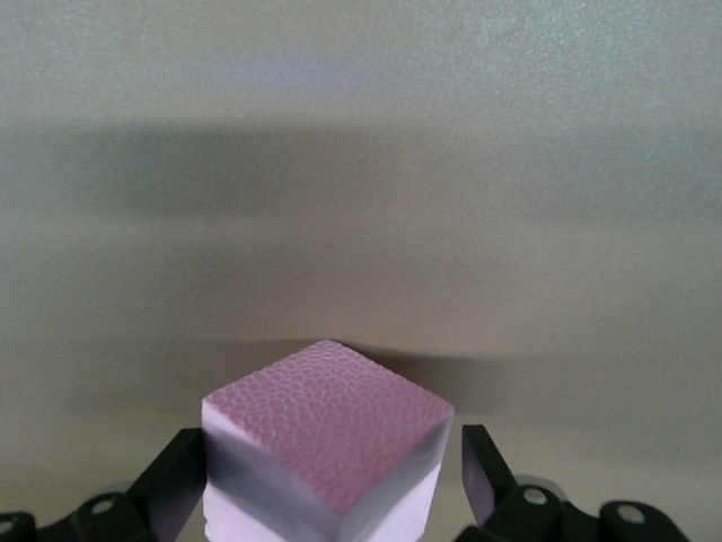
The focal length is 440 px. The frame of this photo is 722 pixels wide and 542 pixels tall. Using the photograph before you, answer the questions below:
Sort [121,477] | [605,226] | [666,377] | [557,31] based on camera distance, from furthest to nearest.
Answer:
[121,477]
[666,377]
[605,226]
[557,31]

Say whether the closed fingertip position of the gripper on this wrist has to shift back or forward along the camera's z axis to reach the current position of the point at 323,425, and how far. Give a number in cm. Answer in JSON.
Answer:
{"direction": "back", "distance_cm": 3.0}

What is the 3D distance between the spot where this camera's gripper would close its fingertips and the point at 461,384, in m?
0.06

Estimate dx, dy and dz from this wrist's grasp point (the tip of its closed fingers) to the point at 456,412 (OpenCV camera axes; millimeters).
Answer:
(51, 1, 24)

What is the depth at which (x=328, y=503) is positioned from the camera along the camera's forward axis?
4.37 inches

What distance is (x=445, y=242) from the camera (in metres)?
0.16

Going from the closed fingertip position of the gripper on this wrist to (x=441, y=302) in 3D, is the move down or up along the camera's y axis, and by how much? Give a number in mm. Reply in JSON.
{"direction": "up", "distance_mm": 48}

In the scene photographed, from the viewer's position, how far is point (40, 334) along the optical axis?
18.5cm

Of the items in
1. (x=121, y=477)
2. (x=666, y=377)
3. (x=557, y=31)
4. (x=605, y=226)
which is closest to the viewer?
(x=557, y=31)

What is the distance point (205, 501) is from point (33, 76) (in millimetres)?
157

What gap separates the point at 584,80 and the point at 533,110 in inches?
0.69

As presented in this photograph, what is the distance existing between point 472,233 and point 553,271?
3.5 centimetres

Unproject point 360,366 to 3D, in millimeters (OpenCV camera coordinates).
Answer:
(-1, 35, 163)

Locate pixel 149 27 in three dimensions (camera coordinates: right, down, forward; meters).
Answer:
(-0.069, -0.079, 0.139)

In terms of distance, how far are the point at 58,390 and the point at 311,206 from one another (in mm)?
147

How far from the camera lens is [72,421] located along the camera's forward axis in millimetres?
202

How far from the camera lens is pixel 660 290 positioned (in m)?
0.16

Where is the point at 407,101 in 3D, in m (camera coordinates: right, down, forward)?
(0.014, -0.056, 0.143)

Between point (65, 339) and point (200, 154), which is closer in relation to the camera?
point (200, 154)

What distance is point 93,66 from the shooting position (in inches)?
5.67

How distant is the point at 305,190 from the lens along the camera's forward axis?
0.512ft

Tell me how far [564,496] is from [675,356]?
83 mm

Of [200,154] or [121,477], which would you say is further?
[121,477]

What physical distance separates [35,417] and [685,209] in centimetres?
28.5

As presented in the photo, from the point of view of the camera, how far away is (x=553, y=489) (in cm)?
20.1

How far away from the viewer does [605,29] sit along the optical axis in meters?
0.13

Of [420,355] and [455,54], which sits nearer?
[455,54]
